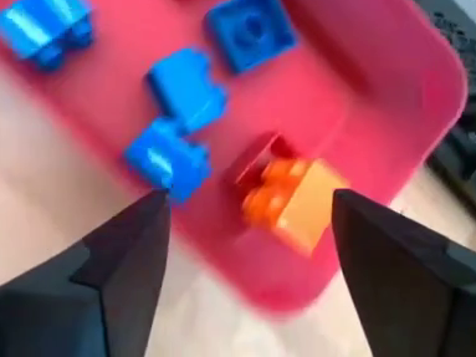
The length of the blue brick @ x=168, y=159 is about 3.2 cm.
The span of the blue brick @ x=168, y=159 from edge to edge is 2.2 cm.
